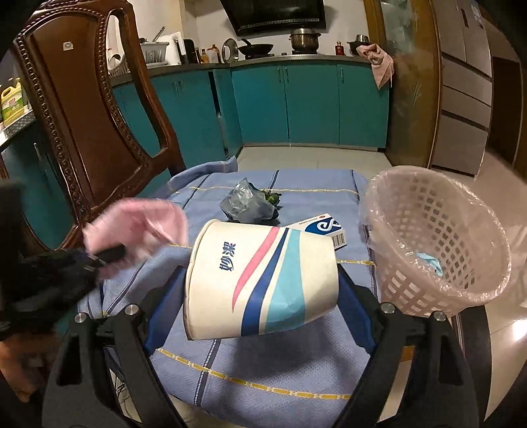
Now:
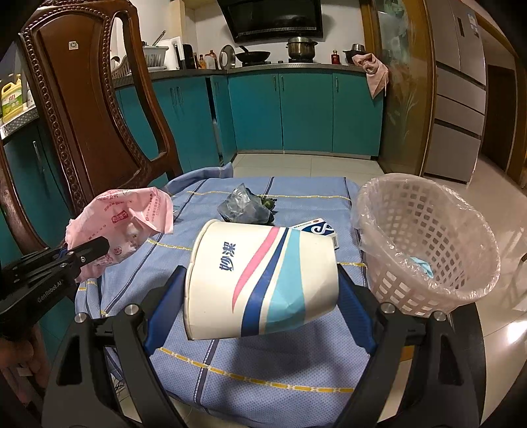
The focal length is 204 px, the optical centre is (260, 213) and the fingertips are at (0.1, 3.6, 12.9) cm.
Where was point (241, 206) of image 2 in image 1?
[244, 202]
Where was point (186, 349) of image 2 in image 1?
[187, 350]
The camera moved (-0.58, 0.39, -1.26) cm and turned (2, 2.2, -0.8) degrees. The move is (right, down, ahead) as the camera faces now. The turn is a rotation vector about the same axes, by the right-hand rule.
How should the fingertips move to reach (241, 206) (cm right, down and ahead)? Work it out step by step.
In image 1: (244, 202)
Lens distortion: small
Without the rotation = (244, 202) rotated by (-2, -2.2, 0.8) degrees = (236, 209)
Disparity in x = 236 − 241 = -5 px, too small to triangulate
Estimated depth ≈ 29.4 cm
Right of the camera = (x − centre x) × depth ÷ focal length = (241 − 260) × 29.4 ÷ 204 = -2.7 cm
Down from the camera = (y − centre y) × depth ÷ focal length = (206 − 213) × 29.4 ÷ 204 = -1.0 cm
From the fingertips = (right, down, depth) − fingertips = (-2.7, -1.0, 29.4) − (0.1, 3.6, 12.9) = (-2.8, -4.6, 16.5) cm
Would the fingertips close on that exact spot? no
